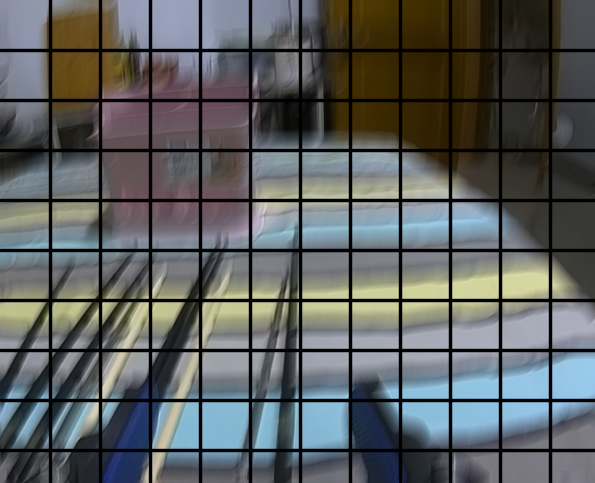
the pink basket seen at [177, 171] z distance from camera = 0.346 m
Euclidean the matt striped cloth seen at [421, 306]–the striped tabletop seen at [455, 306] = 0.025 m
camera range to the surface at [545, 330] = 0.246 m
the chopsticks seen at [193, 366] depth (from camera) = 0.224 m
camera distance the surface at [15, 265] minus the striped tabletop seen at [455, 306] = 0.054 m
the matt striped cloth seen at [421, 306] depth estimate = 0.277 m
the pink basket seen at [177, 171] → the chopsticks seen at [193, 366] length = 0.186 m
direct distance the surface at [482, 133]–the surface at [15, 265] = 3.614 m
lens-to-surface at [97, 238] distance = 0.373 m
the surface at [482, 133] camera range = 3.266 m
